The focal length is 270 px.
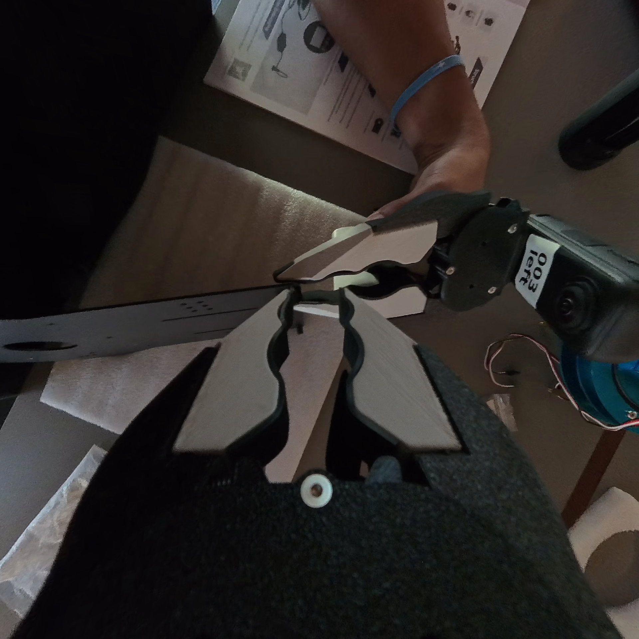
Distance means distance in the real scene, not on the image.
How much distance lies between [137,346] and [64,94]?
0.201m

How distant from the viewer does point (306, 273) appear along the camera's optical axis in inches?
6.37

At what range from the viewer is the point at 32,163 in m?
0.194

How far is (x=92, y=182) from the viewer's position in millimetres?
246

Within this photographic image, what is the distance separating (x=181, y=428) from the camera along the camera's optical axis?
0.220 ft

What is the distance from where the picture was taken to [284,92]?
29.0 centimetres

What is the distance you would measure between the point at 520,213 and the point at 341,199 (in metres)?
0.173

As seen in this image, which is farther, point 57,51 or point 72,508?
point 72,508

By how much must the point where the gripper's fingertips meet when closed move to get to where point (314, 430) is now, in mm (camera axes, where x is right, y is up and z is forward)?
(-5, -135, 136)

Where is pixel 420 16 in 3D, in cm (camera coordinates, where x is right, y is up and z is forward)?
(8.3, 24.8, 21.9)

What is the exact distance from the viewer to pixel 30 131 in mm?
182

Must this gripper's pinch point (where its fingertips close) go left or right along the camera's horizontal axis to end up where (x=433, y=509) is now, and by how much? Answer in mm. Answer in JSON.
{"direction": "right", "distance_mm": 22}

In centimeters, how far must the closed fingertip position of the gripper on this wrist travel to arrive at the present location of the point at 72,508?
36.4

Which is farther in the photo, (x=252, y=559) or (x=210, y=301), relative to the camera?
(x=210, y=301)

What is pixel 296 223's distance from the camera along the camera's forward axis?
0.939 ft

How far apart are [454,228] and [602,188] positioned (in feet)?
0.879

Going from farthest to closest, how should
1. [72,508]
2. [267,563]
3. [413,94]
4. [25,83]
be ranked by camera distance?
[72,508] → [413,94] → [25,83] → [267,563]

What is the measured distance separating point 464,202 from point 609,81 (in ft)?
1.060

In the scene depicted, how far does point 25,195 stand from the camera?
0.202 m

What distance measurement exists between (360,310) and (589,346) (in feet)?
0.356

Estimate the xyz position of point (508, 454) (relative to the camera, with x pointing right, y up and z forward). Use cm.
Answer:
(4.3, -3.1, 6.1)

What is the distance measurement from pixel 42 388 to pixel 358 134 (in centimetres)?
43.7

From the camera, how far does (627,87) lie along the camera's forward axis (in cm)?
22.5

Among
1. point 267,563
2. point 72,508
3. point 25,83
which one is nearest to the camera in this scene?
point 267,563

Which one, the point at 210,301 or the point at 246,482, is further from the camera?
the point at 210,301

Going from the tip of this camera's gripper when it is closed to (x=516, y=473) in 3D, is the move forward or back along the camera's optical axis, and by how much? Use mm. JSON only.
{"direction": "back", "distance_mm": 94}

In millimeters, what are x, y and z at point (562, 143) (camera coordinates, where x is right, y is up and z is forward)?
(257, 186, 283)
